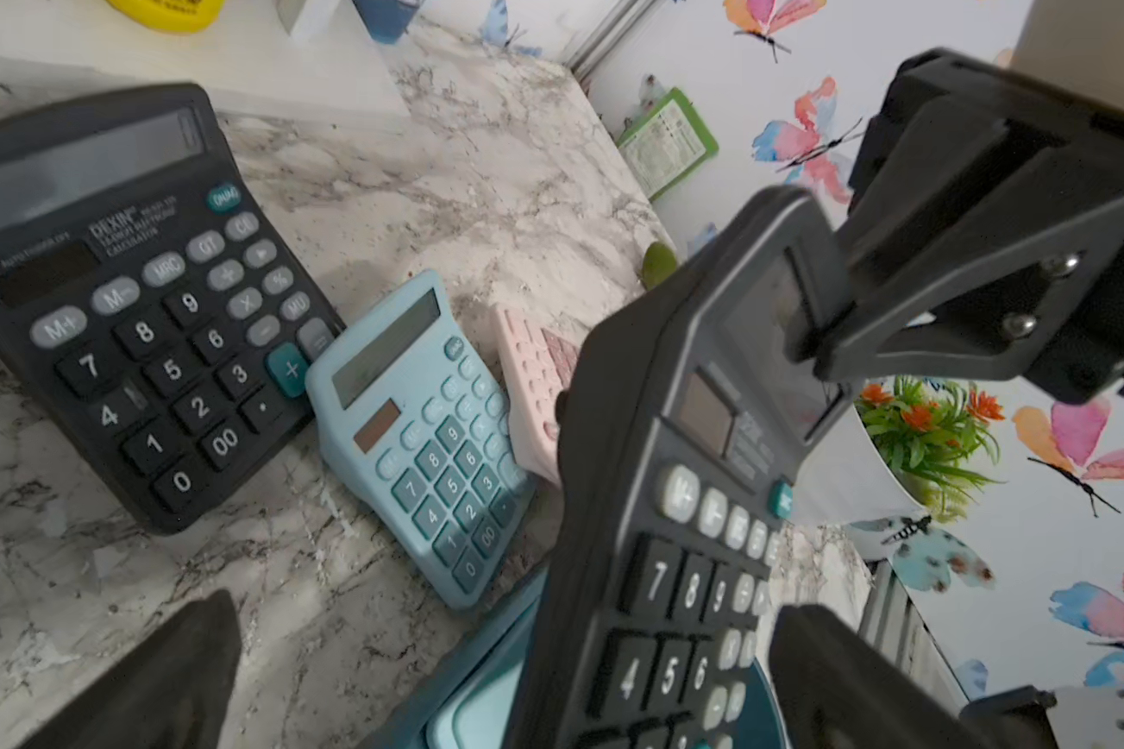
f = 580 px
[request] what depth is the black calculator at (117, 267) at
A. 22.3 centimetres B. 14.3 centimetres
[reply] A
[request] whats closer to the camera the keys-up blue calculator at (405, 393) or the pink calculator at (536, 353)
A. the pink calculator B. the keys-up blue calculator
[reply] B
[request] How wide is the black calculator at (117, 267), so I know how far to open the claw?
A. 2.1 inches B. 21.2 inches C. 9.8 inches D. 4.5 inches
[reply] D
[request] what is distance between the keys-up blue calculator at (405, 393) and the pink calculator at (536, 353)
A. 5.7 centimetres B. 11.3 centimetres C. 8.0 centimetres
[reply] B
